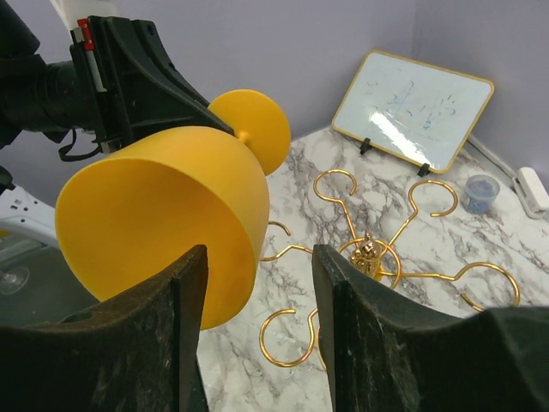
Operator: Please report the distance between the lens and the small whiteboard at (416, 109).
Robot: About 74.8 centimetres
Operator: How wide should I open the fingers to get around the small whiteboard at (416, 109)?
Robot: About 29.3 centimetres
